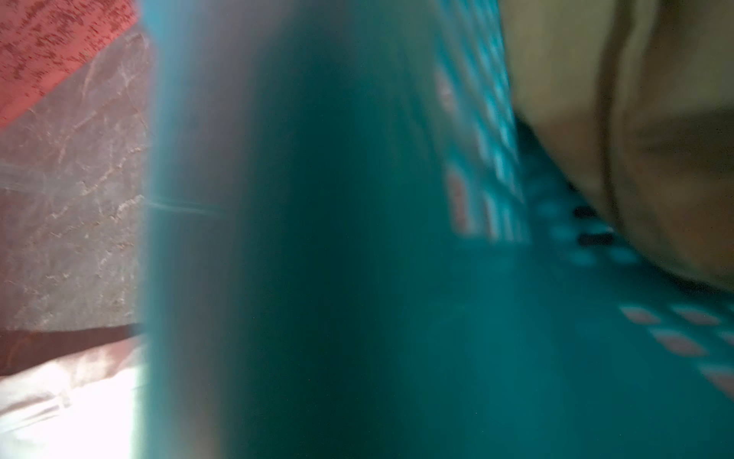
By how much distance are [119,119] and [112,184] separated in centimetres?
5.5

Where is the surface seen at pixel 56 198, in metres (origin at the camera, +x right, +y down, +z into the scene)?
(-0.311, -0.024, 0.261)

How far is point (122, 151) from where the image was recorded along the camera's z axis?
21.9 cm

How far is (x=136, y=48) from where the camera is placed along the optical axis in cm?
22.9

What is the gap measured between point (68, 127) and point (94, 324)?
20.3cm

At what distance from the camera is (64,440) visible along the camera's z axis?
0.193 metres

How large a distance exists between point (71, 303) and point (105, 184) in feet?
0.336

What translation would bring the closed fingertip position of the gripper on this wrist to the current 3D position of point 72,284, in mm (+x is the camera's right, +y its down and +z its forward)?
(-258, 0, 135)

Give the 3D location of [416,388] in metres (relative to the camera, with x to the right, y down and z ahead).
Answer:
(0.016, 0.044, 0.074)

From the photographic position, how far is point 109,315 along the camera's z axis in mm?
200

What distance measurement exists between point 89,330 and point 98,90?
0.692 feet

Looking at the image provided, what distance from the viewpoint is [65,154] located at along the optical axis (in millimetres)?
265

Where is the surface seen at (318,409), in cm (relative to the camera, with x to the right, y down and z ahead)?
(-1.0, 4.1, 6.1)

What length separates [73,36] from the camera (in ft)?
0.892

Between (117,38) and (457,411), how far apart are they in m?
0.382

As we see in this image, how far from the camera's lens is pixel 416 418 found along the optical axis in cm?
7.2

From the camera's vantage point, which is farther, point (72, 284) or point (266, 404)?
point (72, 284)

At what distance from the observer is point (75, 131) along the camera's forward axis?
262 millimetres

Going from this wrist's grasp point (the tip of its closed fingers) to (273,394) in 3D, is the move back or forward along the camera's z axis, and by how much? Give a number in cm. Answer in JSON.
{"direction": "back", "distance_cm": 3.8}

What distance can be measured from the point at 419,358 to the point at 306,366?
0.116ft

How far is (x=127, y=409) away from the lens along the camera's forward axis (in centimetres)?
17.0

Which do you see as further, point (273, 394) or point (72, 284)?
point (72, 284)

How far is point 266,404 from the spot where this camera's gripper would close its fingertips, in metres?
0.046
